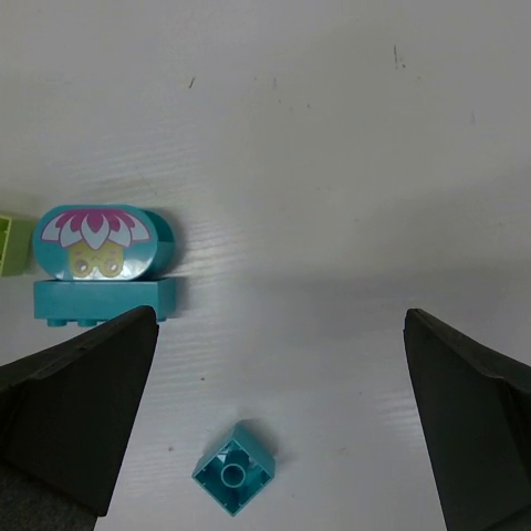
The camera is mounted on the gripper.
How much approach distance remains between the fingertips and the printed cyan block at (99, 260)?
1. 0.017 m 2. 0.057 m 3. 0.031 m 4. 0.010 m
2

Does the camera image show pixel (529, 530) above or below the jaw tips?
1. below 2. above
1

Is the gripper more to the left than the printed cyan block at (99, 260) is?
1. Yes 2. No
2

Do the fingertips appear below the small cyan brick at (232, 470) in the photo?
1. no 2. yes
1

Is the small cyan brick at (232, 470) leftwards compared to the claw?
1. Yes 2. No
1

